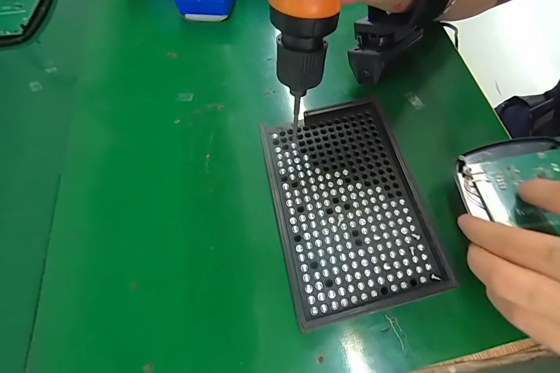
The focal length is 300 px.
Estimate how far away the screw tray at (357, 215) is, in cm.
20.3
